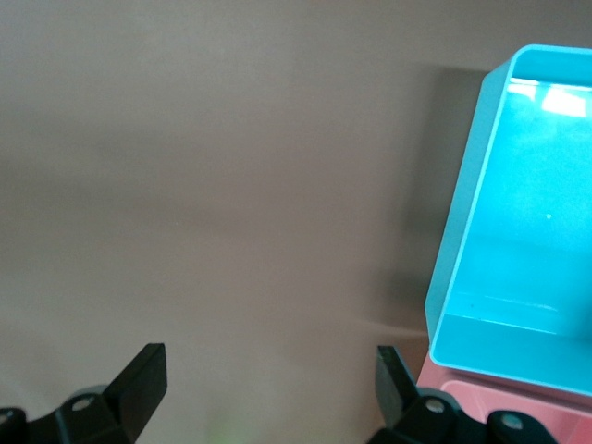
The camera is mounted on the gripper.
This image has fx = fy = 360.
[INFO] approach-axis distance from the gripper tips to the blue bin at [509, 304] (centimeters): 28.5
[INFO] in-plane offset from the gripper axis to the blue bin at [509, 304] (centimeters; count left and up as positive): [-28.6, -7.9]
